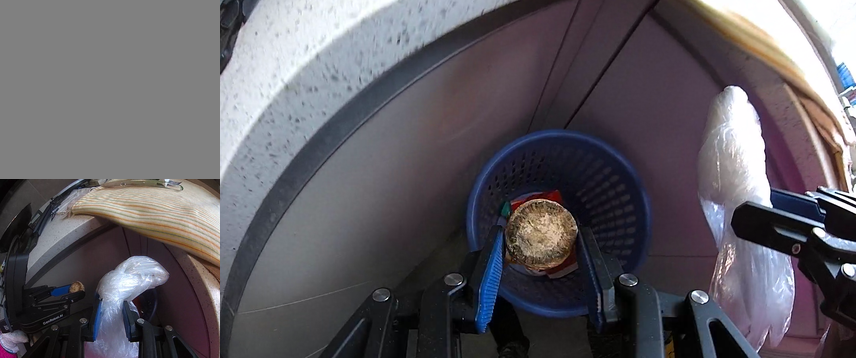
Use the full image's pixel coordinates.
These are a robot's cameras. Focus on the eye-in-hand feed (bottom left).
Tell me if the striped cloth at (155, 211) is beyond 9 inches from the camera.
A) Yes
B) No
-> B) No
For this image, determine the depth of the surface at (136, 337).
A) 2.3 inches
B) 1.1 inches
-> A) 2.3 inches
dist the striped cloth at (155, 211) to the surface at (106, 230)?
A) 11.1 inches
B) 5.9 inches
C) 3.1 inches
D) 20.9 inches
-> B) 5.9 inches
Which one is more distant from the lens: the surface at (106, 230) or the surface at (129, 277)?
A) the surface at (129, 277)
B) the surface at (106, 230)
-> B) the surface at (106, 230)
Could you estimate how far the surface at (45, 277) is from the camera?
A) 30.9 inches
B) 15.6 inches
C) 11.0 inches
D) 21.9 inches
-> C) 11.0 inches
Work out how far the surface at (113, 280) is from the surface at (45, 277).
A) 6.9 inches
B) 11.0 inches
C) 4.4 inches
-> B) 11.0 inches
